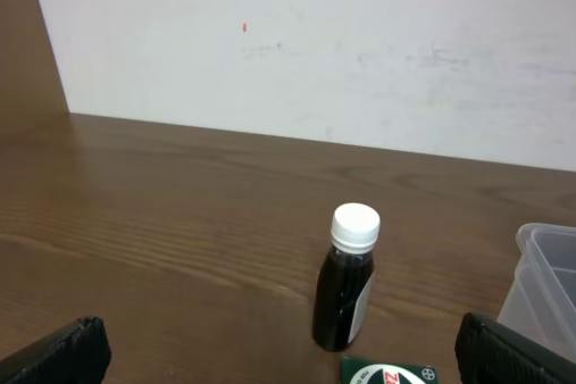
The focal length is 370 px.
how far in front of the tool tip is the container at pixel (568, 309), along the approach
Use a full sentence.
Answer:
In the gripper's forward direction, the gap from the tips to the container at pixel (568, 309) measures 7.9 cm.
Euclidean distance, fingertips → the dark bottle? Use a full sentence.
Answer:
The gap from the gripper tips to the dark bottle is around 15.6 cm.
From the jaws, how far left or right is the container at pixel (568, 309)? Use a full sentence.
Answer:
To line the gripper up with the container at pixel (568, 309), it needs to move 15.6 cm right.
